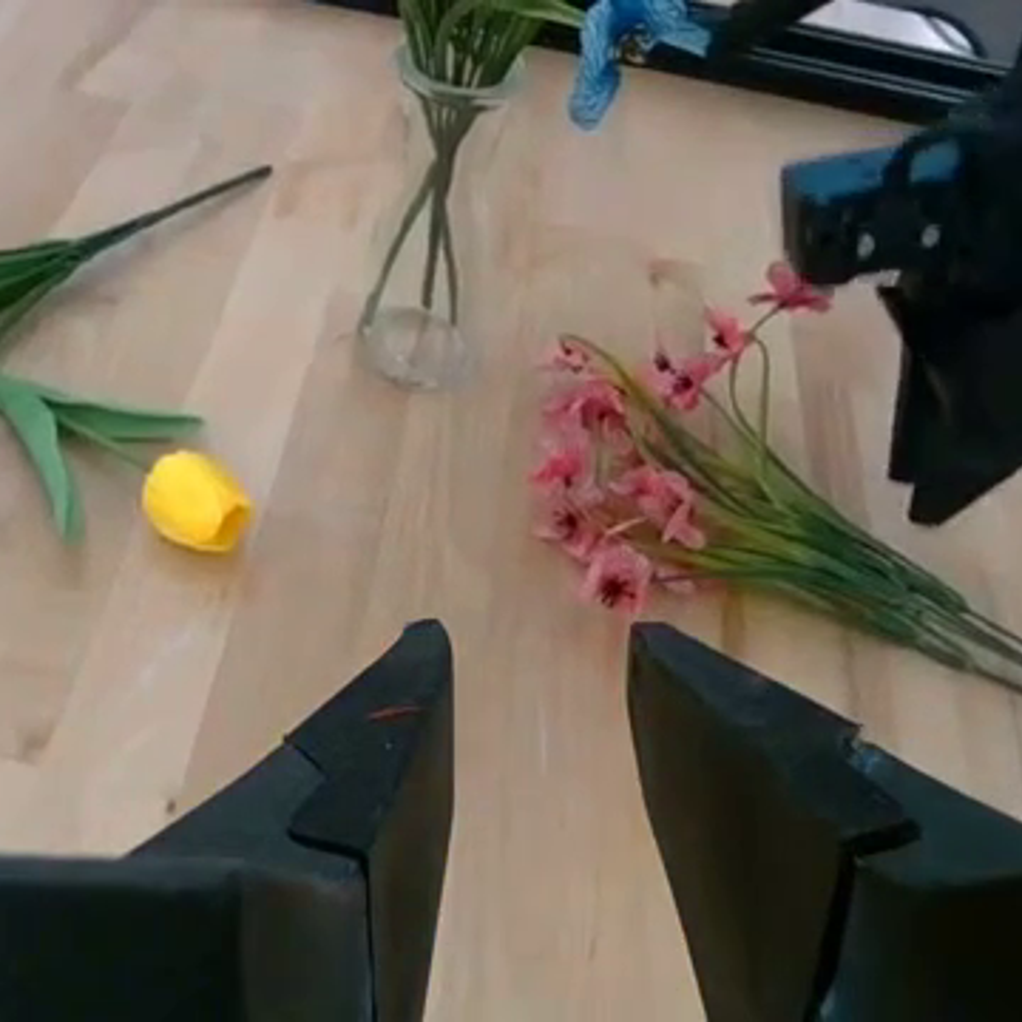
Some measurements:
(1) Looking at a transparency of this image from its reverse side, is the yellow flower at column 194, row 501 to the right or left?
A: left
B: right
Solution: B: right
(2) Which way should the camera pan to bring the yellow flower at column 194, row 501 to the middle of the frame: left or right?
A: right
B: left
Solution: B: left
